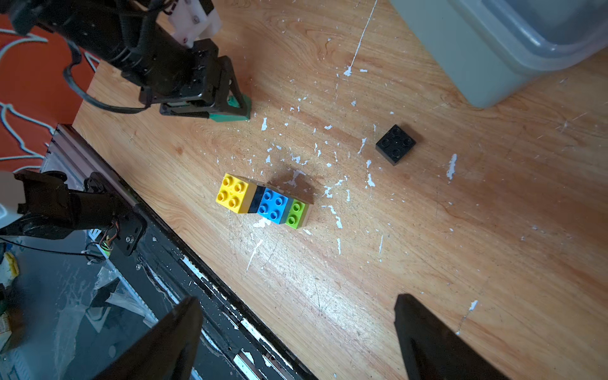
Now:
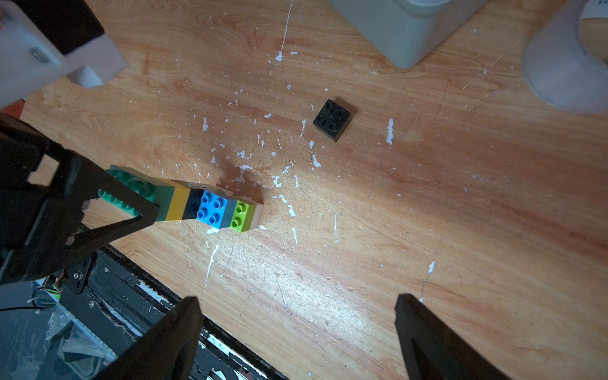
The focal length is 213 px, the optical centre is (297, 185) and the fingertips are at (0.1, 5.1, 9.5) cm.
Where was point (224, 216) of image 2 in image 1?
[284, 213]
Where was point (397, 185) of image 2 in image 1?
[450, 220]
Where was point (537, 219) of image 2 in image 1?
[596, 283]
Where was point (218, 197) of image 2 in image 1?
[280, 195]
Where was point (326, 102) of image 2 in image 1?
[393, 127]
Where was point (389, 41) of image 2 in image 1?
[472, 81]
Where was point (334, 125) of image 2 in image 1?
[398, 151]
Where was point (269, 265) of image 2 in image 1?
[309, 268]
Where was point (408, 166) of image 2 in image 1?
[465, 204]
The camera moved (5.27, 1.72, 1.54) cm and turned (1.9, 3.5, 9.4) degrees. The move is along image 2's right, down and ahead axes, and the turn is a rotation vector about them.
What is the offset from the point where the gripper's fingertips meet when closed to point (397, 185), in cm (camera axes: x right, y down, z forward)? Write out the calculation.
In image 1: (450, 220)
Lens distortion: small
Corrected for the turn = (450, 220) rotated by (-1.9, -3.5, -9.4) degrees = (436, 202)
Shift in x = 436 − 397 = 39 px
Pixels from centre = 436 − 297 = 139 px
Depth = (focal length × move right − pixels from centre × move ahead) ÷ shift = (213 × 5.27 − 139 × 1.54) ÷ 39 = (1122.51 − 214.06) ÷ 39 = 908.45 ÷ 39 = 23.3 cm
Right of the camera = (x − centre x) × depth ÷ focal length = (397 − 297) × 23.3 ÷ 213 = 10.9 cm
Down from the camera = (y − centre y) × depth ÷ focal length = (185 − 185) × 23.3 ÷ 213 = 0.0 cm
From the fingertips = (right, down, depth) − fingertips = (10.9, 0.0, 23.3) − (0.1, 5.1, 9.5) = (10.8, -5.1, 13.8) cm
Is that point where the fingertips would close? no
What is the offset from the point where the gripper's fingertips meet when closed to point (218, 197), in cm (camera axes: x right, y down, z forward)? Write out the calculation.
In image 1: (280, 195)
Lens distortion: small
Corrected for the turn = (280, 195) rotated by (-1.9, -3.5, -9.4) degrees = (269, 206)
Shift in x = 269 − 218 = 51 px
Pixels from centre = 269 − 297 = -28 px
Depth = (focal length × move right − pixels from centre × move ahead) ÷ shift = (213 × 5.27 − (-28) × 1.54) ÷ 51 = (1122.51 − (-43.12)) ÷ 51 = 1165.63 ÷ 51 = 22.9 cm
Right of the camera = (x − centre x) × depth ÷ focal length = (218 − 297) × 22.9 ÷ 213 = -8.5 cm
Down from the camera = (y − centre y) × depth ÷ focal length = (197 − 185) × 22.9 ÷ 213 = 1.3 cm
From the fingertips = (right, down, depth) − fingertips = (-8.5, 1.3, 22.9) − (0.1, 5.1, 9.5) = (-8.6, -3.8, 13.4) cm
Is that point where the fingertips would close? no
